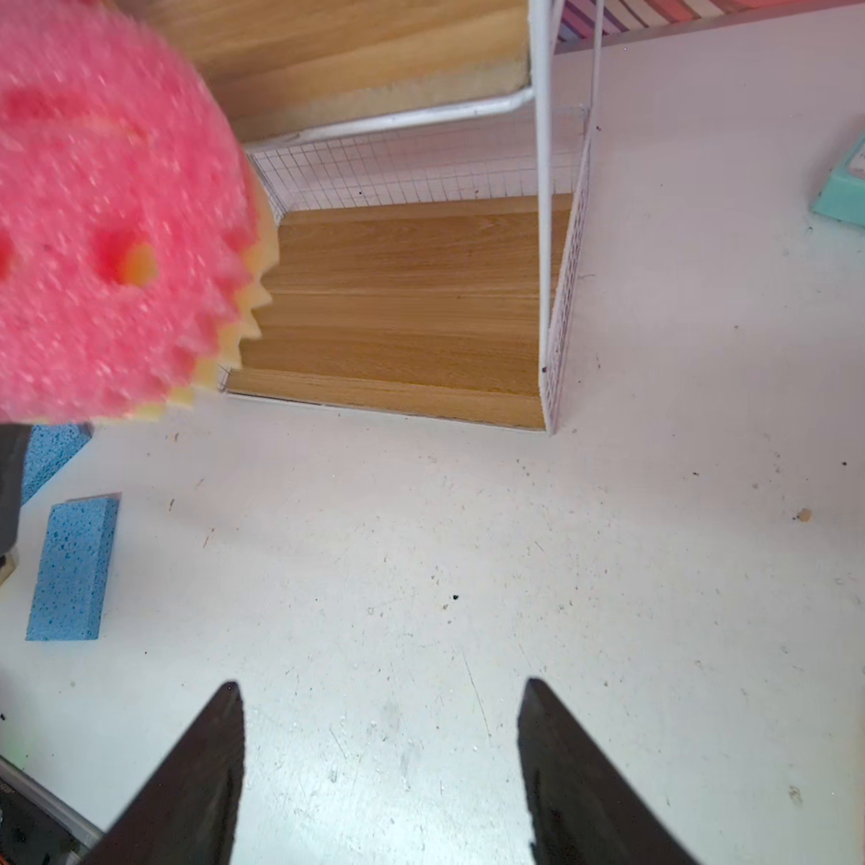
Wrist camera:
Quick one, camera's view: which side of the pink sponge is farther from the gripper, right or left?
1: left 2: right
1: left
After a top-bottom mirror of this image, would the pink sponge sit in the left or right half?
1: right 2: left
2: left
